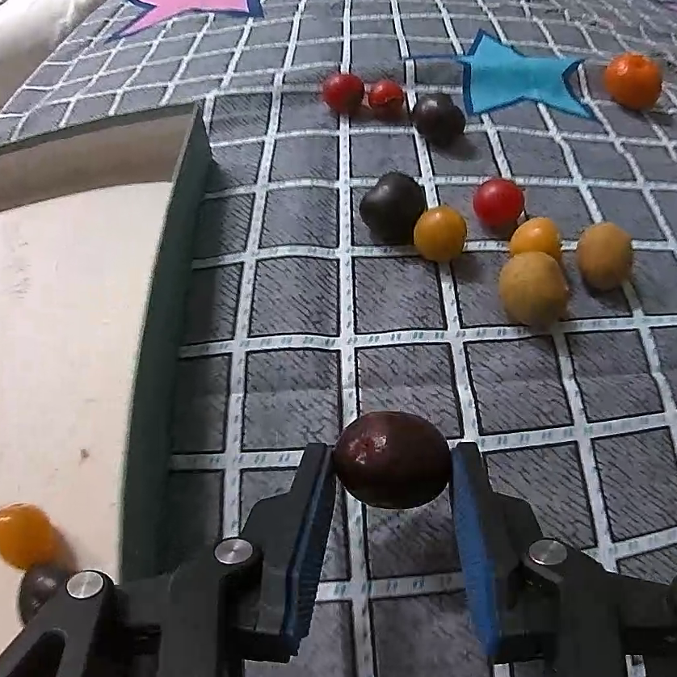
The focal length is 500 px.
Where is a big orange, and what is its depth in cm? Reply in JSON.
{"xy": [631, 77], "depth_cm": 26.0}
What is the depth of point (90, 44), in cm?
33.5
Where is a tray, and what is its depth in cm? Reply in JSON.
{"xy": [3, 343], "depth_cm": 16.5}
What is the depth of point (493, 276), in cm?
19.5
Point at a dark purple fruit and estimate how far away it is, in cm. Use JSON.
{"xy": [393, 460], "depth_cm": 11.1}
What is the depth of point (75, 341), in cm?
16.8
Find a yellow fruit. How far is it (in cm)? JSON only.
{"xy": [532, 285], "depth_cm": 16.9}
